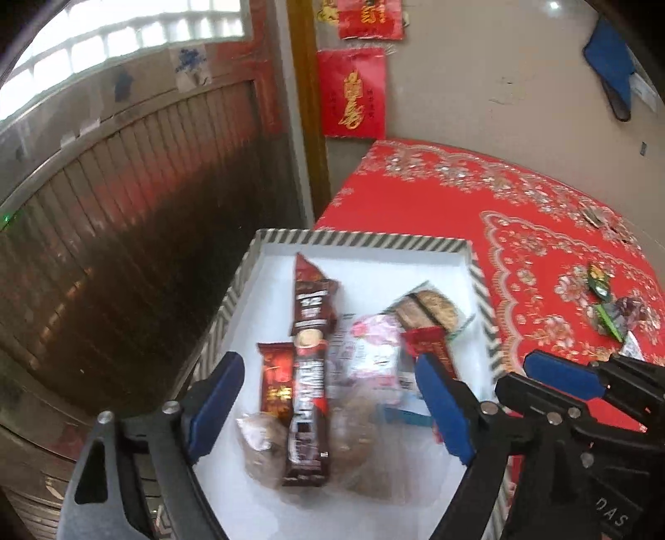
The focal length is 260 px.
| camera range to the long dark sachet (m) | 0.15 |
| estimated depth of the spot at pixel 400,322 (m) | 0.20 |
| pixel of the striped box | 366,240 |
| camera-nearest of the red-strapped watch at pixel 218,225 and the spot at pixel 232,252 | not visible |
